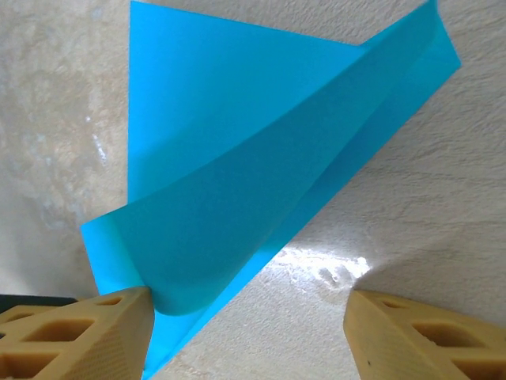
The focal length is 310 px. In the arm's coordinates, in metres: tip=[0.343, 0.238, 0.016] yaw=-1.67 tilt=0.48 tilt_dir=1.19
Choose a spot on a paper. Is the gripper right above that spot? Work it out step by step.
Paper: pixel (238, 158)
Where the gripper would land: (268, 281)
Gap right in the picture ≈ -0.007 m
Gap up in the picture ≈ 0.041 m
Picture right, in the arm's axes = (cos(yaw), sin(yaw)) = (cos(-1.67), sin(-1.67)) = (-0.099, -0.995)
Picture up, in the arm's axes = (-sin(yaw), cos(yaw)) = (0.995, -0.099)
Move = gap right × picture right + gap up × picture up = -0.007 × (-0.099, -0.995) + 0.041 × (0.995, -0.099) = (0.041, 0.003) m
Target = tip + move = (0.343, 0.238) + (0.041, 0.003) = (0.384, 0.241) m
Length of the move = √(0.041² + 0.003²) = 0.041 m
Lined up (within 0.02 m)? 0.041 ≥ 0.02, so no
